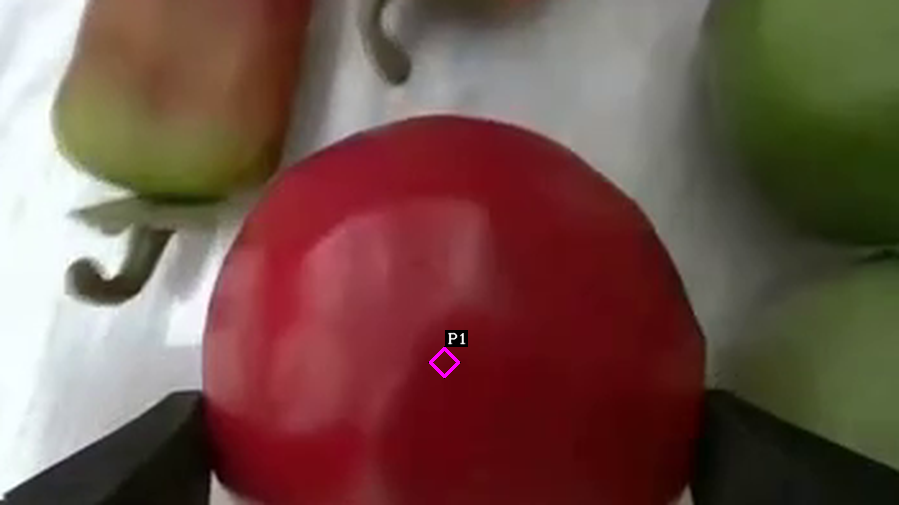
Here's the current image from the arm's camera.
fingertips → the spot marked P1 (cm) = 3
